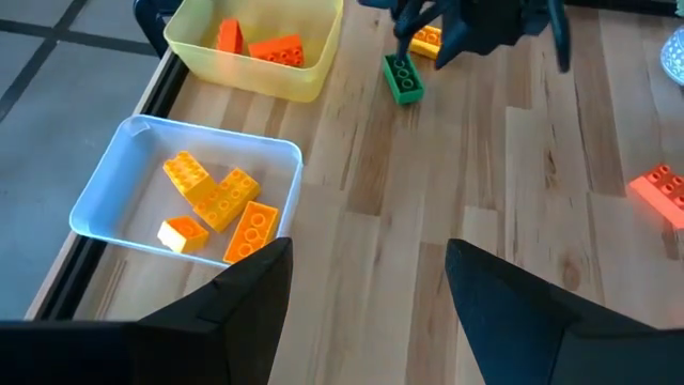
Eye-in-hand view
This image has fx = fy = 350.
> How far should the jaws open to grab the yellow studded plastic brick seen at x=219, y=208?
(A) 15 centimetres
(B) 7 centimetres
(C) 4 centimetres
(C)
> What is the longest measurement of the yellow studded plastic brick seen at x=219, y=208? Round it.
6 centimetres.
> What's the depth of the yellow bin seen at x=271, y=19 in this frame?
(A) 12 centimetres
(B) 48 centimetres
(C) 6 centimetres
(D) 24 centimetres
(B)
> What's the distance to the green block seen at x=400, y=71 from the camera position?
(A) 27 centimetres
(B) 17 centimetres
(C) 43 centimetres
(C)
> what is distance of the orange-red studded block seen at x=658, y=186 to the camera
(A) 23 centimetres
(B) 37 centimetres
(B)
> depth from camera for the yellow studded plastic brick seen at x=219, y=208
(A) 35 centimetres
(B) 87 centimetres
(C) 55 centimetres
(A)
